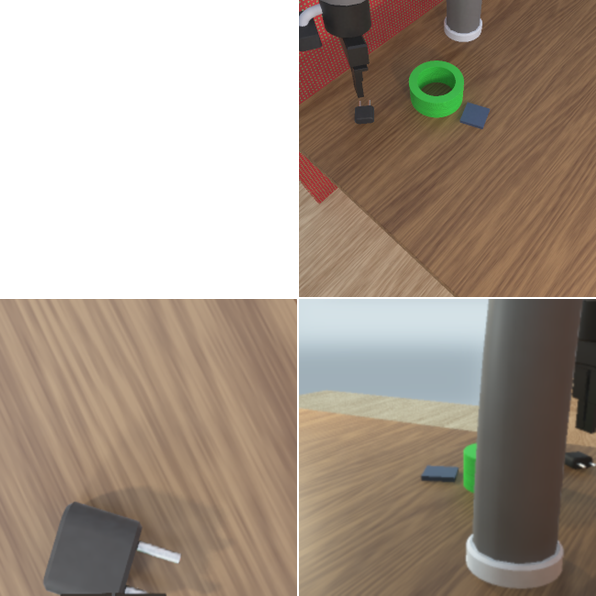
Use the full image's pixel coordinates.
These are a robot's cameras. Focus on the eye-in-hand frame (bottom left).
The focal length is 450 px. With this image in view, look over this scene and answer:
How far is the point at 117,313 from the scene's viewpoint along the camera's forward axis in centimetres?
19.6

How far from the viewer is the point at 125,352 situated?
0.196 m

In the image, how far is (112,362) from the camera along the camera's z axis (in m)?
0.196

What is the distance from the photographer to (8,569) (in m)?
0.198

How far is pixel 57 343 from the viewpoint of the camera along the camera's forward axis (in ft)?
0.647

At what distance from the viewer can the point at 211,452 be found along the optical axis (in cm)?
19.5

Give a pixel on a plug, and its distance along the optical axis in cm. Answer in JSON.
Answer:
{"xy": [97, 552], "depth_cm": 17.7}

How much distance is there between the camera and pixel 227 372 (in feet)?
0.639

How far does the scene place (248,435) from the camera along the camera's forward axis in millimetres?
195
